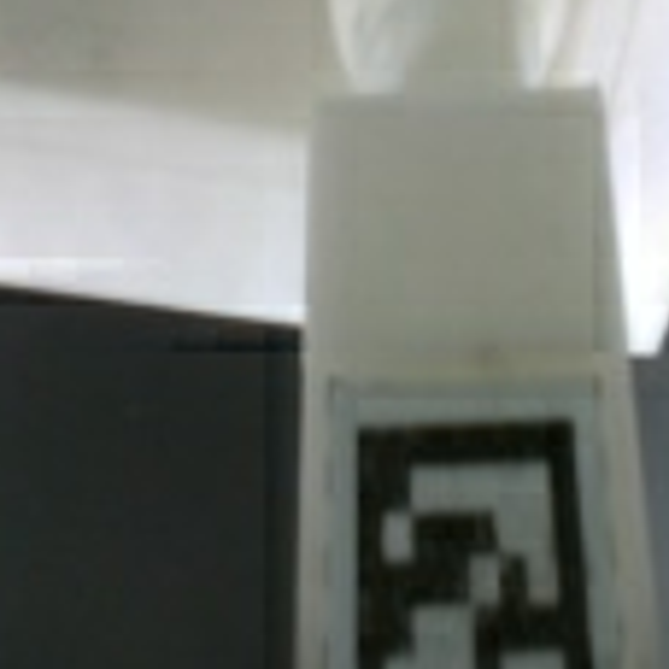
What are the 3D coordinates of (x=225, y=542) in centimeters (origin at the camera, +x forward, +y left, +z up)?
(25.7, 2.9, -3.2)

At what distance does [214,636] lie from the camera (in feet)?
0.928

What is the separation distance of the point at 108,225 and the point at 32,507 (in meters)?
0.111

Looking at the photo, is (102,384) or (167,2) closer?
(167,2)

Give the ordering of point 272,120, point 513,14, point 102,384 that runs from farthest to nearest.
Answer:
1. point 102,384
2. point 272,120
3. point 513,14

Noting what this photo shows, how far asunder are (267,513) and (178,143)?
0.369ft

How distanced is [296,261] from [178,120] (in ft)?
0.081

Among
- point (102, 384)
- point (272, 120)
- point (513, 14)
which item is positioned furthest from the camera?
point (102, 384)

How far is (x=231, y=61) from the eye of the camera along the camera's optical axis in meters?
0.147

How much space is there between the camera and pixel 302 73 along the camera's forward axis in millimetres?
147

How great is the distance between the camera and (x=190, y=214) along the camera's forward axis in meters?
0.153

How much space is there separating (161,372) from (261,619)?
0.072m

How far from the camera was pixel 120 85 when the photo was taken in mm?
144

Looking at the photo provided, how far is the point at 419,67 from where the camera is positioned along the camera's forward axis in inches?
3.57

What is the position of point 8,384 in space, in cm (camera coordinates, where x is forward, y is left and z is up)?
(22.7, 7.6, -0.6)

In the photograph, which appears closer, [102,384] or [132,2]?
[132,2]

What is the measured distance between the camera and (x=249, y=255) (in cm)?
15.7

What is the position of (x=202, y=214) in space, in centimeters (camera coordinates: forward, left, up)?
(15.3, 2.1, 1.1)

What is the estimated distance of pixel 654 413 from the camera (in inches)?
8.70

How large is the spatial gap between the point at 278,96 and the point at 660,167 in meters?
0.060

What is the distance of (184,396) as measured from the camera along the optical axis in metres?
0.226

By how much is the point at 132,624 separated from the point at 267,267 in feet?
0.467
